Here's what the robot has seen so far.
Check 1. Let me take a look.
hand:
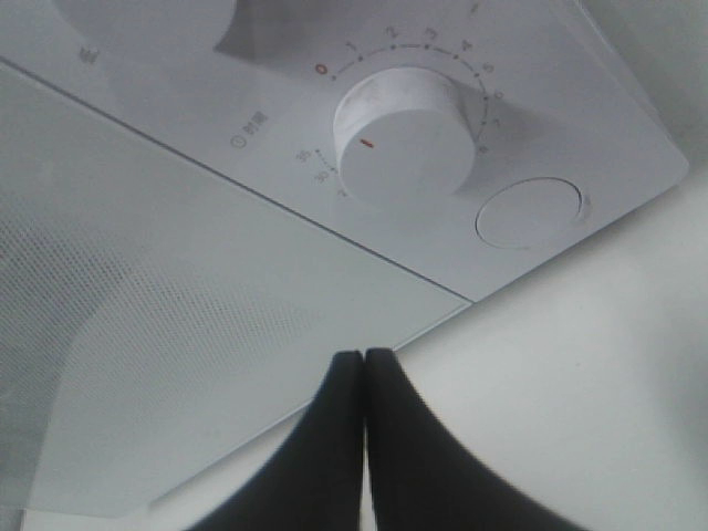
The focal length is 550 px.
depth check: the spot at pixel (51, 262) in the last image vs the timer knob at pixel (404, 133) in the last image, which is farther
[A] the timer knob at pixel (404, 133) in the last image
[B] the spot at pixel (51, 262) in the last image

B

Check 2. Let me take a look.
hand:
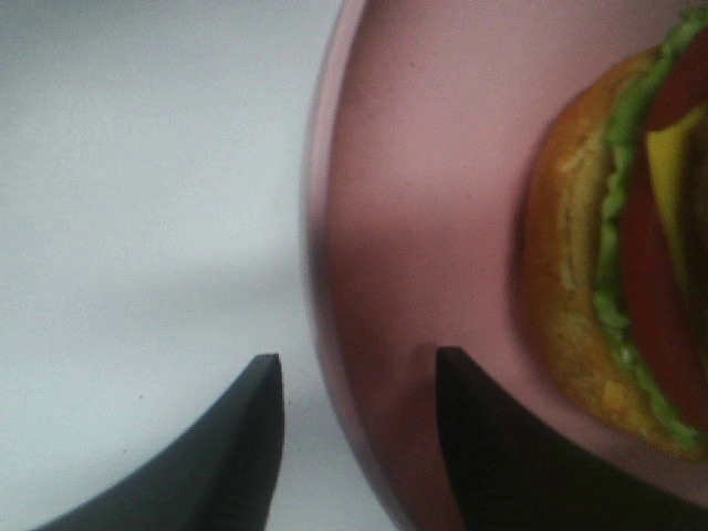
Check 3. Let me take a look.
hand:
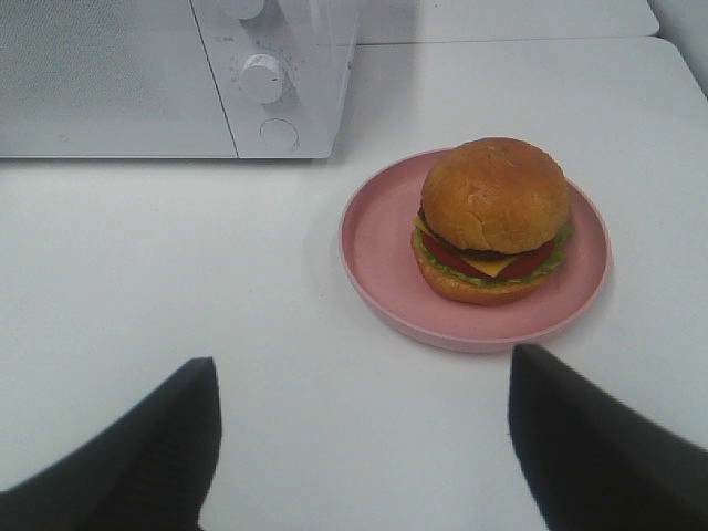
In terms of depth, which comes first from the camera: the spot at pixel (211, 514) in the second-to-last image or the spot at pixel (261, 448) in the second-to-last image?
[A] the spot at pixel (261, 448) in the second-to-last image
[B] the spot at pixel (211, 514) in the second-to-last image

B

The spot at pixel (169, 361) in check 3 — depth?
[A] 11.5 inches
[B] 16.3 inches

B

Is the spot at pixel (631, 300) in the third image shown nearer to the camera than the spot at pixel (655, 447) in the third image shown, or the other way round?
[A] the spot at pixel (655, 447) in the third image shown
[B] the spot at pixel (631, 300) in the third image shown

A

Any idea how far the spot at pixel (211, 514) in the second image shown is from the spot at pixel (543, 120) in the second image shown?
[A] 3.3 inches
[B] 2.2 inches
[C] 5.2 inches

C

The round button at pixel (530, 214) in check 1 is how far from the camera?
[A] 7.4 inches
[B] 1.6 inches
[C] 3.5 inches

A

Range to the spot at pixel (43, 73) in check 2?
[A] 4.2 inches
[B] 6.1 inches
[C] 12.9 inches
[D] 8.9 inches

B

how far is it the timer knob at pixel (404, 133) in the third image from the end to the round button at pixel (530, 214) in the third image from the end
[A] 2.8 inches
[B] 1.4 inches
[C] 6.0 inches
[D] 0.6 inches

A

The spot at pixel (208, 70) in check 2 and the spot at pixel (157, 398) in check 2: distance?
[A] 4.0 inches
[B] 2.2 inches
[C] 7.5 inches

A

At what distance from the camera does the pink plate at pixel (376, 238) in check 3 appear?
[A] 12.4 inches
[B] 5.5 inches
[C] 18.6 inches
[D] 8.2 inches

C

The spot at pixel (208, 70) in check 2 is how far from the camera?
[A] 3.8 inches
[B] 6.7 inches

B

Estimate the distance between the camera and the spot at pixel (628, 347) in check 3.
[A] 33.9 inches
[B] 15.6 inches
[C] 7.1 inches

B

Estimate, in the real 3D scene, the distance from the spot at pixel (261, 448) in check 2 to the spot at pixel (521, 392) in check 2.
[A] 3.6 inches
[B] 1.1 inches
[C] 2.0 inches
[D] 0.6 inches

A

